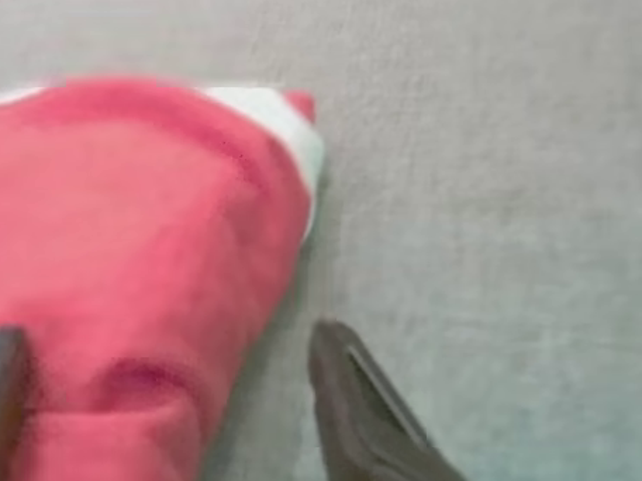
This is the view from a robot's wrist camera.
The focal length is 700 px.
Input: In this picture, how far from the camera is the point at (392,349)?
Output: About 13.2 cm.
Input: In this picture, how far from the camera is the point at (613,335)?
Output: About 13.1 cm.
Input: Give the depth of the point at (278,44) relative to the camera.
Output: About 22.2 cm.
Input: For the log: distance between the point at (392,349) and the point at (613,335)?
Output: About 3.6 cm.
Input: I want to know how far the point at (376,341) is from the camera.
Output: About 13.4 cm.
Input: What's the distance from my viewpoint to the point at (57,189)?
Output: About 12.2 cm.
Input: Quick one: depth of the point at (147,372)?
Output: About 9.7 cm.
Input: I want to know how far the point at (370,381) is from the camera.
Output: About 9.7 cm.
